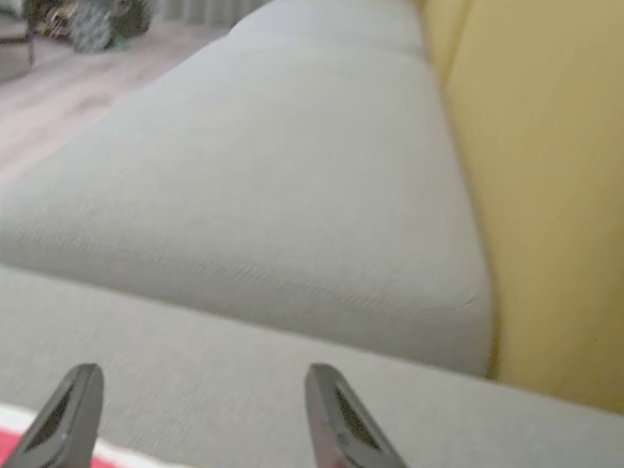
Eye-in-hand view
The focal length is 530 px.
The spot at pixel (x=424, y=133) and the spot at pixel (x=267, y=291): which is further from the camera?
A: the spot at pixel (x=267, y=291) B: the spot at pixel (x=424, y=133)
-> B
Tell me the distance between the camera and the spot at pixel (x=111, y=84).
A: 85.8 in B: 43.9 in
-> A
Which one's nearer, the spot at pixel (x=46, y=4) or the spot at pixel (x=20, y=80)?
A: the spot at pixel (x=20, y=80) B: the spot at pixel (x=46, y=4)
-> A
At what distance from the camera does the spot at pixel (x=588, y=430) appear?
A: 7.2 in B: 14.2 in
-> B
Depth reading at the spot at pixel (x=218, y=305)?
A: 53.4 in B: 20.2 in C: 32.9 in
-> B
